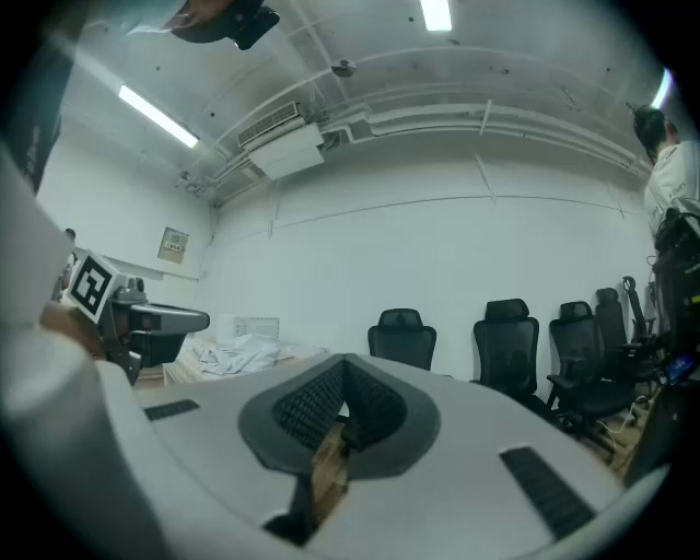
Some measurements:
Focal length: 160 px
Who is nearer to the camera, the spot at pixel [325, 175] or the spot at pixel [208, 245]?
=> spot at pixel [325, 175]
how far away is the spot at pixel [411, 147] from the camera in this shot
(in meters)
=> 1.64
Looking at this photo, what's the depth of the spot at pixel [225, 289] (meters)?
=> 2.22
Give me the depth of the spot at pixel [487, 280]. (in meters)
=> 1.12
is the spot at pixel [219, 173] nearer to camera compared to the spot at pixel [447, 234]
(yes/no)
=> No.
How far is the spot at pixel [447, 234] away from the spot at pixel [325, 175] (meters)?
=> 1.68
